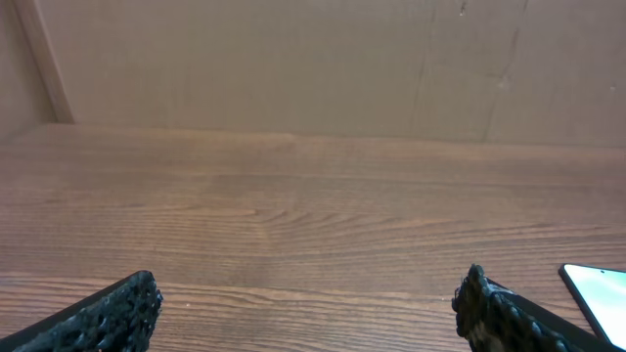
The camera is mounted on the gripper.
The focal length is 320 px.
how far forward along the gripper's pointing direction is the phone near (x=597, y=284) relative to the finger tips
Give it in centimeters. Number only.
16
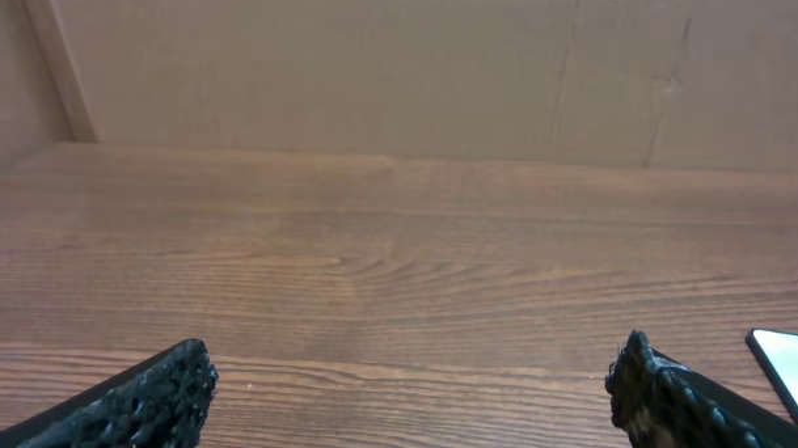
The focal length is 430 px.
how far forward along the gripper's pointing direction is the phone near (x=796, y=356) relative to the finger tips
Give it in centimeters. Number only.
16
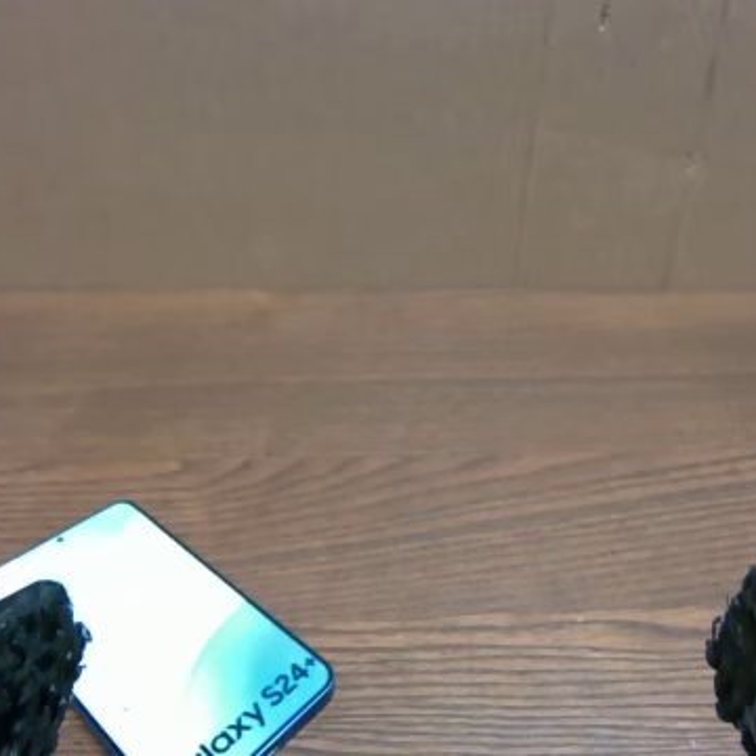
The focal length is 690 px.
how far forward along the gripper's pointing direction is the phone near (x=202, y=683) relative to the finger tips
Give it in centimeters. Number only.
11
